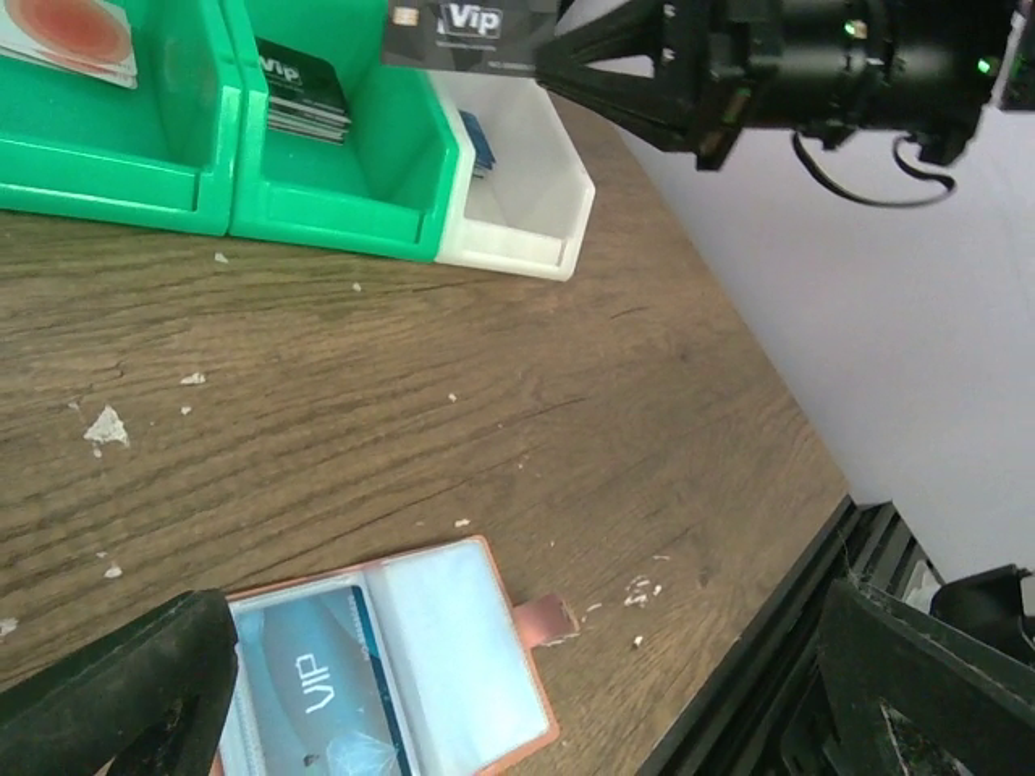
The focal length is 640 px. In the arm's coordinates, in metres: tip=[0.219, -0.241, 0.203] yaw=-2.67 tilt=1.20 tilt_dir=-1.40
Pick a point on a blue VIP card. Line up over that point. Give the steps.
Blue VIP card: pixel (321, 715)
Where the gripper would land: (196, 770)
Offset right in the picture ≈ 0.036 m
Offset up in the picture ≈ 0.020 m
Picture right, in the arm's axes = (cos(yaw), sin(yaw)) = (cos(-2.67), sin(-2.67)) = (-0.891, -0.454)
Picture up, in the arm's axes = (-sin(yaw), cos(yaw)) = (0.454, -0.891)
Move = offset right * picture right + offset up * picture up = 0.036 * (-0.891, -0.454) + 0.020 * (0.454, -0.891) = (-0.023, -0.034) m
Goal = tip + move = (0.219, -0.241) + (-0.023, -0.034) = (0.196, -0.275) m
Length of the move = sqrt((-0.023)^2 + (-0.034)^2) = 0.041 m
Already lined up (within 0.02 m)? 0.041 >= 0.02, so no
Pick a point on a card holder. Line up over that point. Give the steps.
Card holder: pixel (385, 666)
Where the gripper would land: (196, 770)
Offset right in the picture ≈ 0.060 m
Offset up in the picture ≈ 0.040 m
Picture right, in the arm's axes = (cos(yaw), sin(yaw)) = (cos(-2.67), sin(-2.67)) = (-0.891, -0.454)
Picture up, in the arm's axes = (-sin(yaw), cos(yaw)) = (0.454, -0.891)
Move = offset right * picture right + offset up * picture up = 0.060 * (-0.891, -0.454) + 0.040 * (0.454, -0.891) = (-0.035, -0.063) m
Goal = tip + move = (0.219, -0.241) + (-0.035, -0.063) = (0.184, -0.304) m
Length of the move = sqrt((-0.035)^2 + (-0.063)^2) = 0.072 m
Already lined up (within 0.02 m)? 0.072 >= 0.02, so no
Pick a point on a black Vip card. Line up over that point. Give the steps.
Black Vip card: pixel (455, 36)
Where the gripper would land: (196, 770)
Offset right in the picture ≈ -0.005 m, after correcting for the viewing angle (in raw pixels, the point is right of the landing spot)
Offset up in the picture ≈ 0.285 m
Picture right, in the arm's axes = (cos(yaw), sin(yaw)) = (cos(-2.67), sin(-2.67)) = (-0.891, -0.454)
Picture up, in the arm's axes = (-sin(yaw), cos(yaw)) = (0.454, -0.891)
Move = offset right * picture right + offset up * picture up = -0.005 * (-0.891, -0.454) + 0.285 * (0.454, -0.891) = (0.134, -0.252) m
Goal = tip + move = (0.219, -0.241) + (0.134, -0.252) = (0.353, -0.493) m
Length of the move = sqrt(0.134^2 + (-0.252)^2) = 0.285 m
Already lined up (within 0.02 m)? 0.285 >= 0.02, so no
